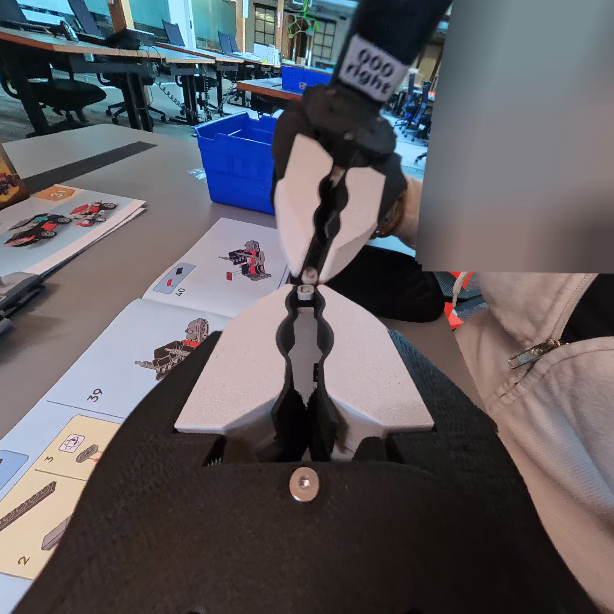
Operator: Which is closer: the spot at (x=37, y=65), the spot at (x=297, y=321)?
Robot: The spot at (x=297, y=321)
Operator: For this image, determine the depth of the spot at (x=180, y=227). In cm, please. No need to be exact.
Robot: 35 cm
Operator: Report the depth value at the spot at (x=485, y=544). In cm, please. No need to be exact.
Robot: 4 cm
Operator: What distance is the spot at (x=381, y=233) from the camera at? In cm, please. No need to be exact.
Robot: 30 cm
